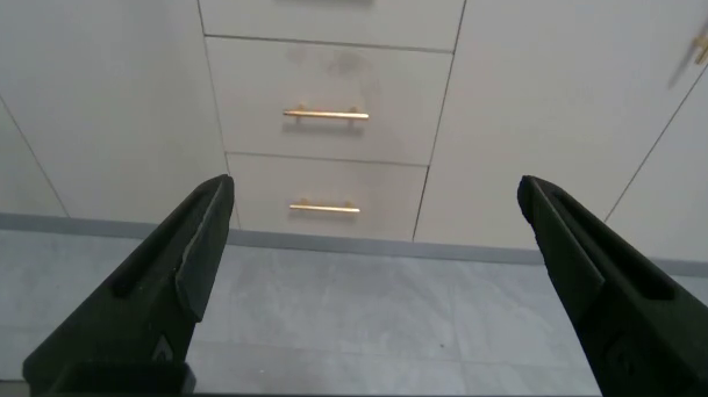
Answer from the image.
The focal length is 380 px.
Q: Check which of the surface at column 243, row 129 and the surface at column 329, row 223 is farther from the camera.
A: surface at column 329, row 223
Q: camera distance: the surface at column 606, row 125 less than the surface at column 415, row 304? Reply YES or NO.
A: YES
Q: the surface at column 500, row 309 or the surface at column 161, row 9 nearer to camera
A: surface at column 161, row 9
Q: Estimate the distance from the camera to the surface at column 27, row 128. (in centimetres)
A: 74.8
